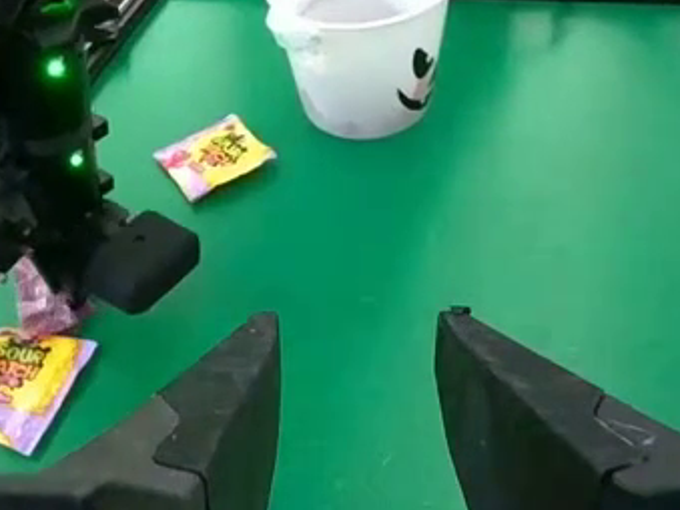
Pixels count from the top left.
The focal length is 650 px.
**Question:** Give me the range from the camera to point 325,27. (Unit: cm) Tell me briefly.
**Answer:** The camera's distance to point 325,27 comes out to 44.5cm.

**Question:** Please compare point 169,223 and point 153,422 and say which is nearer to the camera. Use a full sentence.
**Answer:** In the depth comparison of point 169,223 and point 153,422, the closer one is point 153,422.

**Question:** Checking: how far is point 337,59 from my camera right now? (Unit: cm) Tell me briefly.
**Answer:** Point 337,59 is at a depth of 46.6cm.

